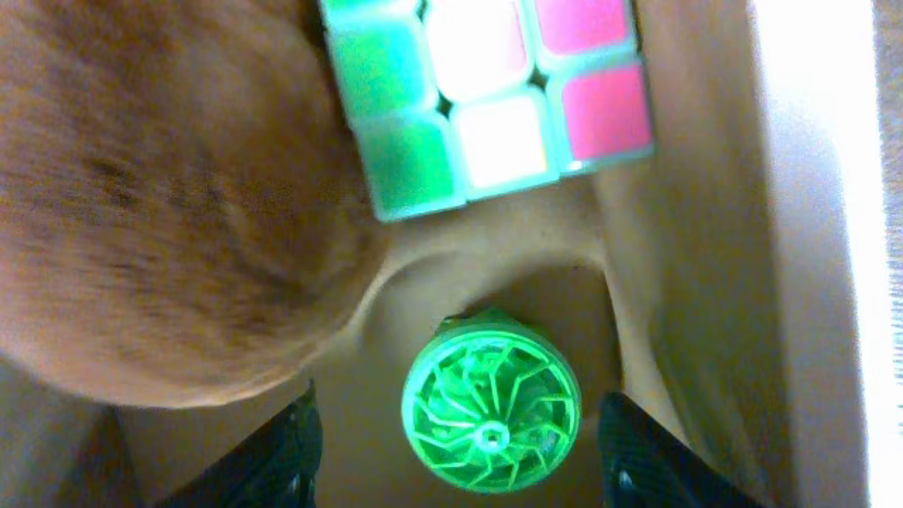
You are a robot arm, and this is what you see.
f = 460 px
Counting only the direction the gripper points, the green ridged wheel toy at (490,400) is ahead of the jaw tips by 2.6 centimeters.
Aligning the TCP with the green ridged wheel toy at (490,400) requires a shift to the right.
